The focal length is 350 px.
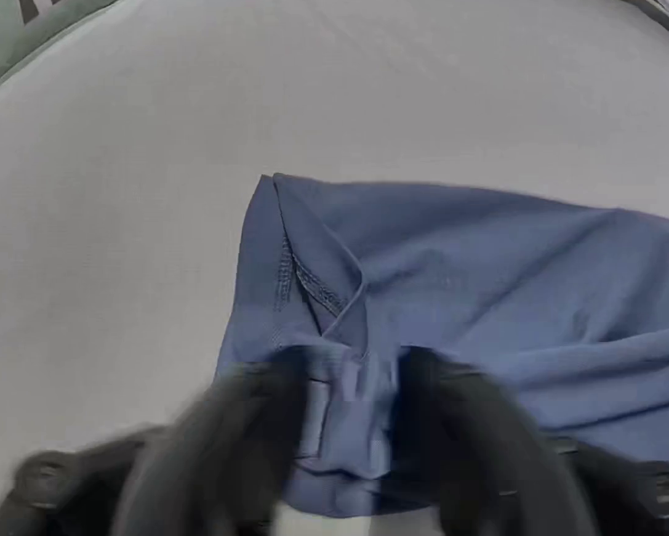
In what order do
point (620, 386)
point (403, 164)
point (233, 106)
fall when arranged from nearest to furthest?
1. point (620, 386)
2. point (403, 164)
3. point (233, 106)

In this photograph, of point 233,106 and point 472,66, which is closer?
point 233,106

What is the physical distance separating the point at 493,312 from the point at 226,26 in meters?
0.365

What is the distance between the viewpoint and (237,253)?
0.562 ft

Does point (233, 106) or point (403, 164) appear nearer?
point (403, 164)

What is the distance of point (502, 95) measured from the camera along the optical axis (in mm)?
241

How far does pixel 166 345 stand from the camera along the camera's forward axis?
141 mm

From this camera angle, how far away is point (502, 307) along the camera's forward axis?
0.153 meters

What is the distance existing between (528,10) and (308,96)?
46.8 cm

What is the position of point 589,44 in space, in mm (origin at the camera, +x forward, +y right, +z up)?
(346, 377, 314)

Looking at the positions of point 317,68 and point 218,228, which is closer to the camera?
point 218,228

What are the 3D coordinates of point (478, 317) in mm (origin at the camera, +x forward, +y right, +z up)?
(151, 65, -24)

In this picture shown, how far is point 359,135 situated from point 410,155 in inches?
1.39

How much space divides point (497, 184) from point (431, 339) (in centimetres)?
10.4

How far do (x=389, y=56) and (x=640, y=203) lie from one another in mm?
241

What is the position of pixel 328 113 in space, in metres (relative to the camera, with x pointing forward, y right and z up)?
(0.218, -0.005, 0.103)

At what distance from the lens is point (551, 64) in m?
0.284

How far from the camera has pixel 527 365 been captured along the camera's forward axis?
135 millimetres

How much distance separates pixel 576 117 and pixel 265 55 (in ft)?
0.924

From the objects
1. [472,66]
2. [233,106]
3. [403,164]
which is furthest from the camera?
[472,66]

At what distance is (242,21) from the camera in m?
0.303

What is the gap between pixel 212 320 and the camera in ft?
0.506

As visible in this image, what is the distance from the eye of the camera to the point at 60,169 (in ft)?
0.628
